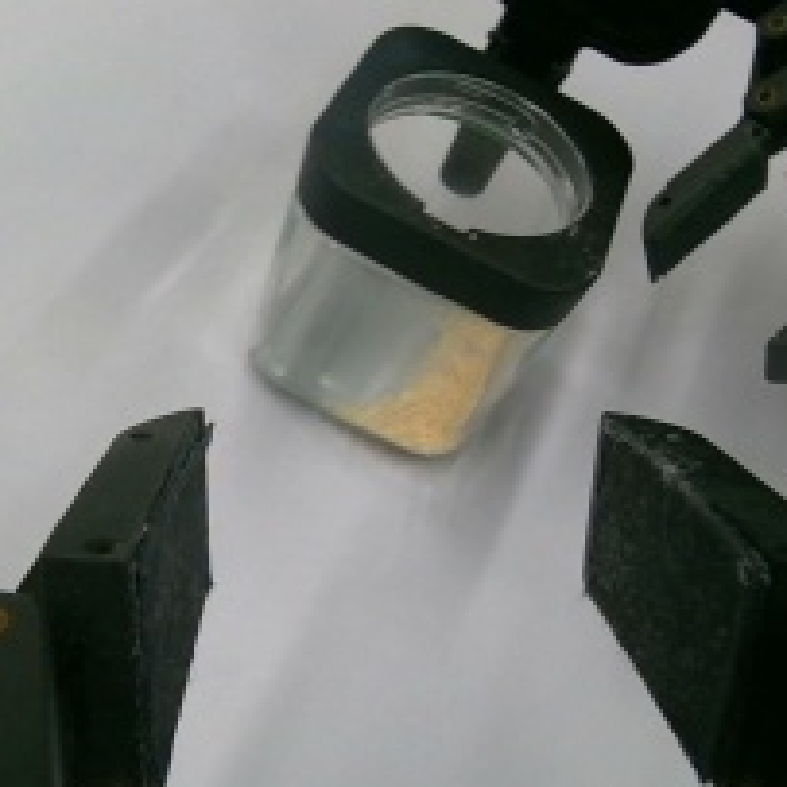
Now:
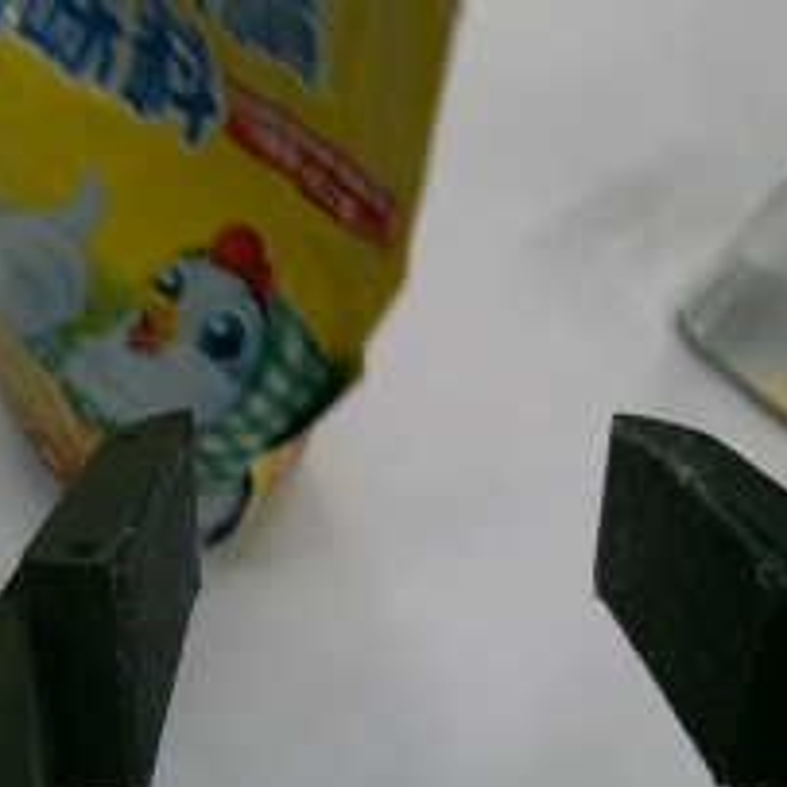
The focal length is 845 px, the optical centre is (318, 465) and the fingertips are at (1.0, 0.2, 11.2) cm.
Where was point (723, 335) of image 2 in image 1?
[303, 372]
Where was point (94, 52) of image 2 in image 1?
out of view
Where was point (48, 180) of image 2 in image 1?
out of view
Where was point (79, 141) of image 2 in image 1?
out of view
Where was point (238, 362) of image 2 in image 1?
out of view
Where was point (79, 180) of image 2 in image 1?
out of view
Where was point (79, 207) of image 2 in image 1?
out of view
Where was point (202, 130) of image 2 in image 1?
out of view
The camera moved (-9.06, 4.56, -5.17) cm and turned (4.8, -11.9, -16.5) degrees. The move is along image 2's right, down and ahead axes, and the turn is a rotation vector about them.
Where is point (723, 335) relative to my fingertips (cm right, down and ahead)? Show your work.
In image 1: (303, 372)
Lens distortion: small
Without the rotation = (303, 372) rotated by (-4.8, 11.9, 16.5) degrees = (495, 466)
Disparity in x = 495 - 723 = -228 px
Pixels from centre = 495 - 318 = 177 px
Depth = (focal length * move right - pixels from centre * move ahead) / disparity = (845 * (-9.06) - 177 * (-5.17)) / (-228) = (-7655.7 - (-915.09)) / (-228) = -6740.61 / (-228) = 29.6 cm
Right of the camera = (x - centre x) * depth / focal length = (723 - 318) * 29.6 / 845 = 14.2 cm
Down from the camera = (y - centre y) * depth / focal length = (335 - 465) * 29.6 / 845 = -4.6 cm
Offset = (right, down, depth) - fingertips = (14.2, -4.6, 29.6) - (1.0, 0.2, 11.2) = (13.2, -4.8, 18.4) cm
Between the fingers? no
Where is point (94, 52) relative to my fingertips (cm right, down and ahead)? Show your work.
In image 1: out of view, so can't triangulate
Depth ≈ 13.9 cm
Right of the camera = (x - centre x) * depth / focal length = (94 - 318) * 13.9 / 845 = -3.7 cm
Down from the camera = (y - centre y) * depth / focal length = (52 - 465) * 13.9 / 845 = -6.8 cm
Offset = (right, down, depth) - fingertips = (-3.7, -6.8, 13.9) - (1.0, 0.2, 11.2) = (-4.7, -7.0, 2.7) cm
Between the fingers? no
